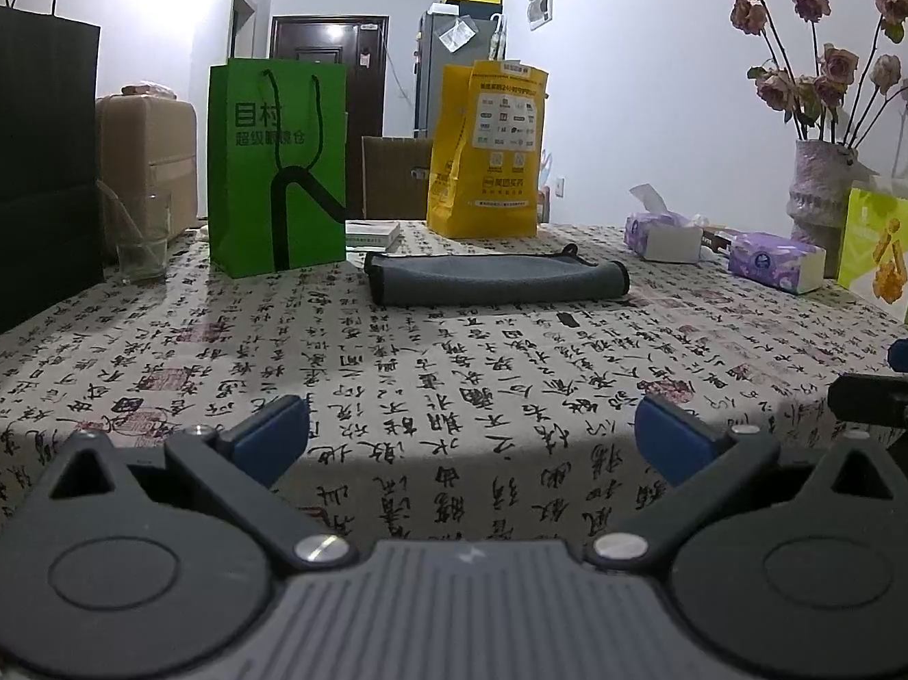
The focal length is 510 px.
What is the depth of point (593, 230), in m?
1.057
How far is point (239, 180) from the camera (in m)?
0.565
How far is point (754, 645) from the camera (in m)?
0.037
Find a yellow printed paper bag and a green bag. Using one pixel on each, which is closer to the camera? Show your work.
Yellow printed paper bag: at (485, 159), depth: about 84.2 cm
Green bag: at (276, 140), depth: about 58.5 cm
Depths: 58.5 < 84.2
Closer to the camera: green bag
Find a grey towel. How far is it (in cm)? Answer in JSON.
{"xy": [416, 282], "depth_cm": 51.9}
